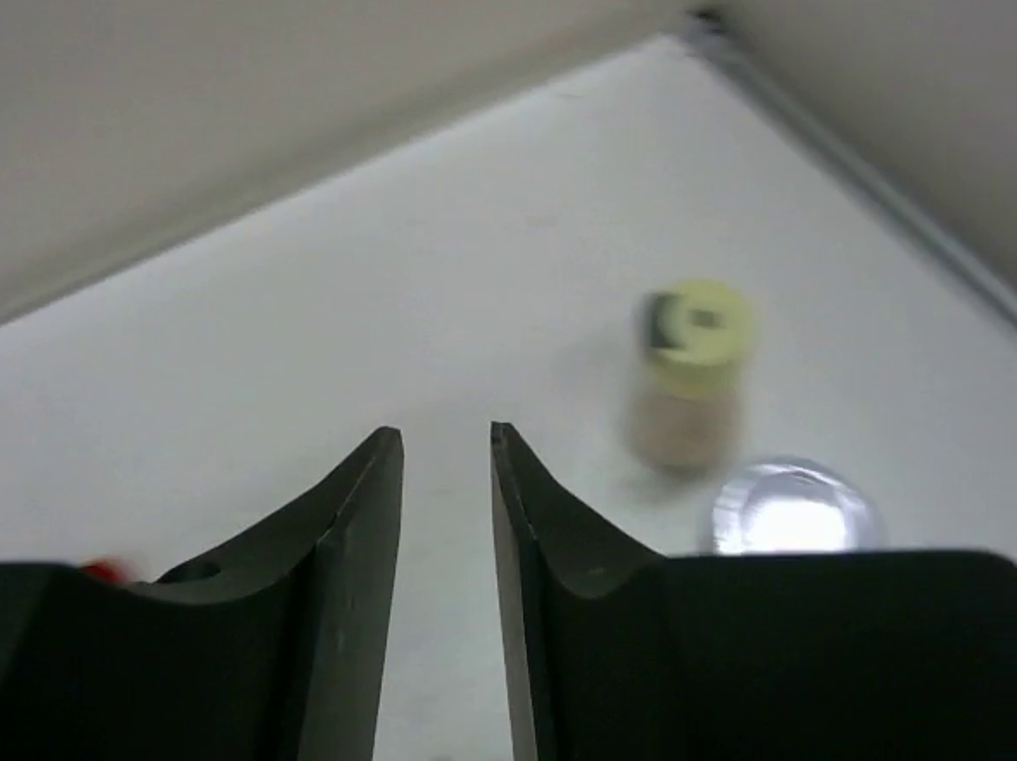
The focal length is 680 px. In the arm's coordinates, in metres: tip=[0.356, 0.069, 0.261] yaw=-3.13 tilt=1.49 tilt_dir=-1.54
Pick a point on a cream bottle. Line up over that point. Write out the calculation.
Cream bottle: pixel (689, 373)
Spot straight below the gripper: (571, 657)
Gap right in the image ≈ 0.073 m
Gap up in the image ≈ 0.096 m
Image right, in the arm's axes = (cos(yaw), sin(yaw)) = (cos(-3.13), sin(-3.13)) = (-1.000, -0.012)
Image up, in the arm's axes = (-sin(yaw), cos(yaw)) = (0.012, -1.000)
Move = gap right × image right + gap up × image up = 0.073 × (-1.000, -0.012) + 0.096 × (0.012, -1.000) = (-0.072, -0.097) m
Goal = tip + move = (0.356, 0.069) + (-0.072, -0.097) = (0.284, -0.028) m
Distance to move = √((-0.072)² + (-0.097)²) = 0.121 m
Lined up already (within 0.02 m)? 0.121 ≥ 0.02, so no
